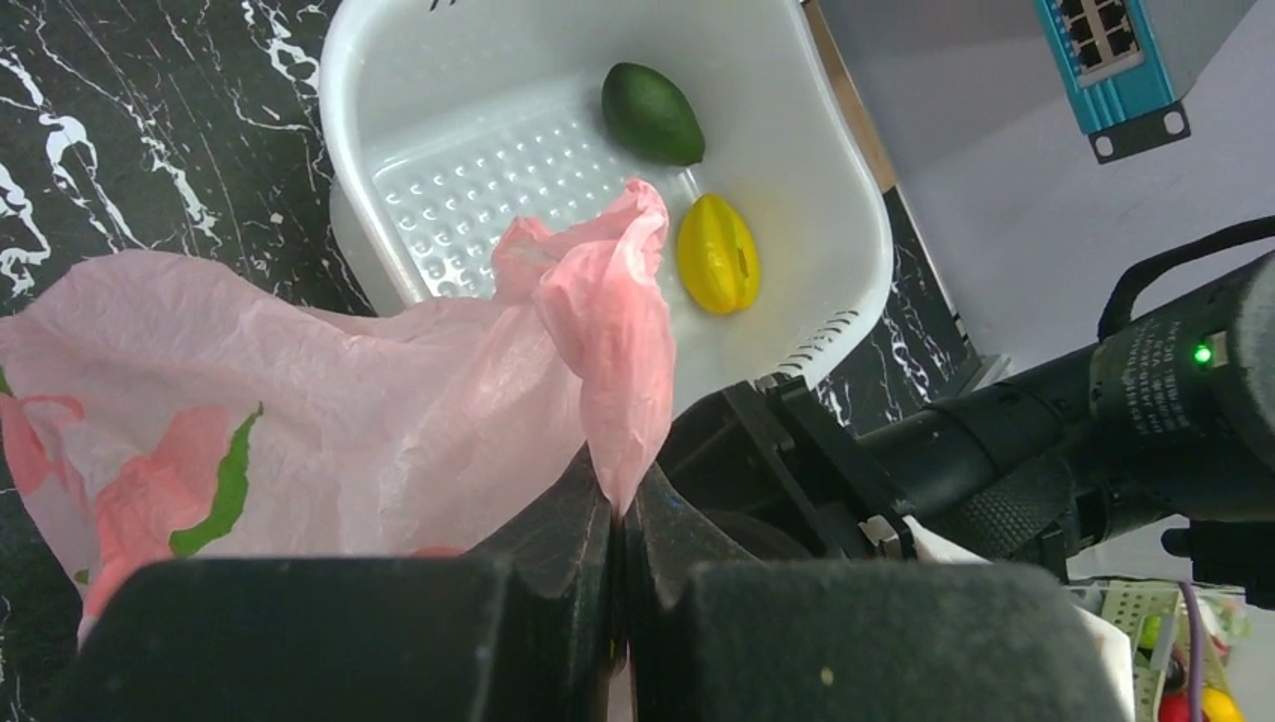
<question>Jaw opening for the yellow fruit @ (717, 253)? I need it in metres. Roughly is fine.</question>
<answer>0.07 metres.</answer>
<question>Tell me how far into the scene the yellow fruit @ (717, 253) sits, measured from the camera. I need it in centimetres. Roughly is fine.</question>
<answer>52 centimetres.</answer>
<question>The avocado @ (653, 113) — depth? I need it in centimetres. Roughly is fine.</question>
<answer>49 centimetres.</answer>
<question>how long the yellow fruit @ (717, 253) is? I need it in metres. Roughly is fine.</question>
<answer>0.10 metres.</answer>
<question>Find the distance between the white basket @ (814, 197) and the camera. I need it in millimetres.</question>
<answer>491 millimetres.</answer>
